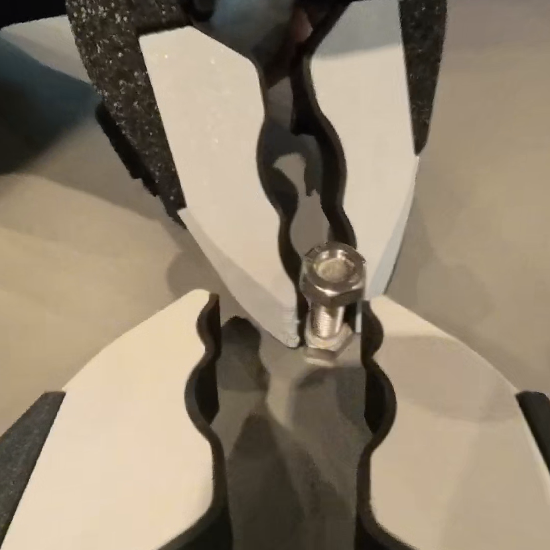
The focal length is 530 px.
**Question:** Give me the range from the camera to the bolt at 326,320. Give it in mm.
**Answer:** 157

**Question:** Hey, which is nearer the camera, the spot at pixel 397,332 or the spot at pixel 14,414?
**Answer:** spot at pixel 397,332

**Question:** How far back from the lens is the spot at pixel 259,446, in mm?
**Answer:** 154

